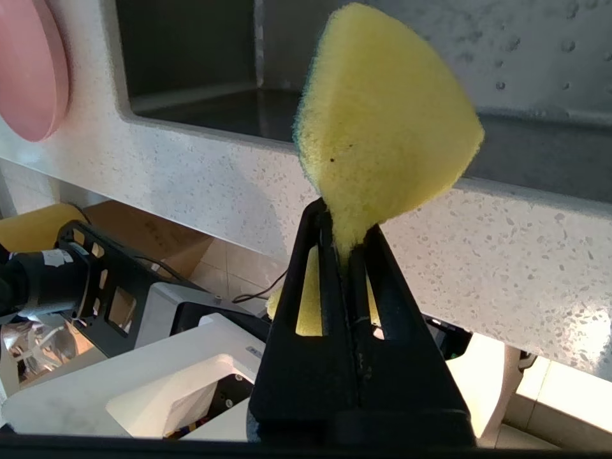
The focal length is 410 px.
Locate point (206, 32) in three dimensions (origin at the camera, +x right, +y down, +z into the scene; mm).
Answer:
(-123, -242, 502)

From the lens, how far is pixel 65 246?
590mm

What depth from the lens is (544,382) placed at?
116.7 cm

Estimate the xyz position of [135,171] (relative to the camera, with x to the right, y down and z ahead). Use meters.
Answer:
(-0.186, -0.063, 0.445)

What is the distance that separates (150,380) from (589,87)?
461mm

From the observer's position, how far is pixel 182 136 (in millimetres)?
383

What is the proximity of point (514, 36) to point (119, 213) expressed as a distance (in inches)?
56.90

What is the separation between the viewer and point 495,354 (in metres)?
0.94

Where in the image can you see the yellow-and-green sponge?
[387,115]

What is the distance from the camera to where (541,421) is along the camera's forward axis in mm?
1194

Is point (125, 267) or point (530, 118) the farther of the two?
point (125, 267)

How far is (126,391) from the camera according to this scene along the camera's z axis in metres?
0.32

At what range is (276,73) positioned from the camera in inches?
21.78

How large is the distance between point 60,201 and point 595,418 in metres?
2.69

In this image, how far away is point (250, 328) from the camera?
480 mm

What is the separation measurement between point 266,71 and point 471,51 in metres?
0.27

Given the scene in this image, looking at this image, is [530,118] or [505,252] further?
[530,118]

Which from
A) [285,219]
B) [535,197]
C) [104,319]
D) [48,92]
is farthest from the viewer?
[104,319]
